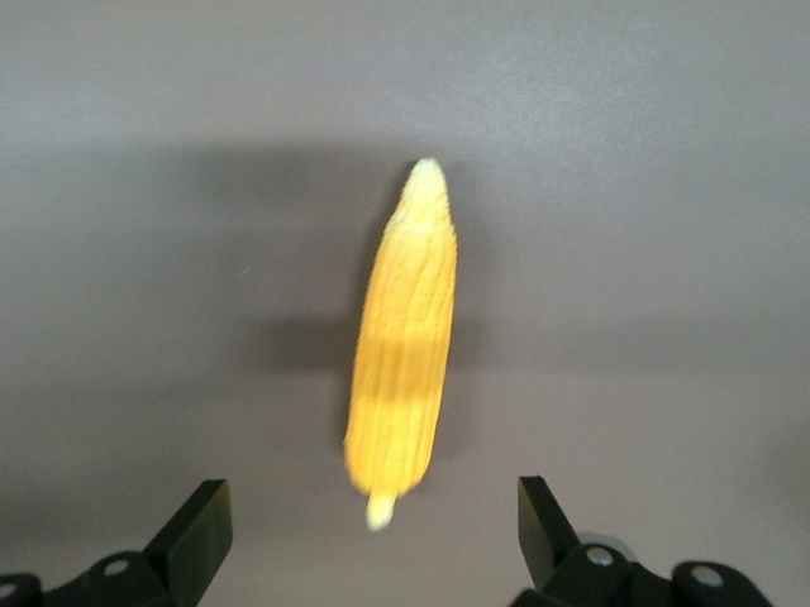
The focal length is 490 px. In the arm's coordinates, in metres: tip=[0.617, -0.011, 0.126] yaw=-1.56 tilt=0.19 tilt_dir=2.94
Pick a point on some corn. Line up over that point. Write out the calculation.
Corn: at (403, 342)
Going straight down, the gripper lands at: (390, 377)
Error right in the image: about 0.006 m
Error up in the image: about 0.018 m
Image right, in the arm's axes = (cos(yaw), sin(yaw)) = (cos(-1.56), sin(-1.56)) = (0.011, -1.000)
Image up, in the arm's axes = (-sin(yaw), cos(yaw)) = (1.000, 0.011)
Move = error right * image right + error up * image up = 0.006 * (0.011, -1.000) + 0.018 * (1.000, 0.011) = (0.018, -0.006) m
New position = tip + move = (0.617, -0.011) + (0.018, -0.006) = (0.635, -0.017) m
Length of the move = sqrt(0.018^2 + (-0.006)^2) = 0.019 m
Lined up before moving (within 0.02 m)? 0.019 < 0.02, so yes
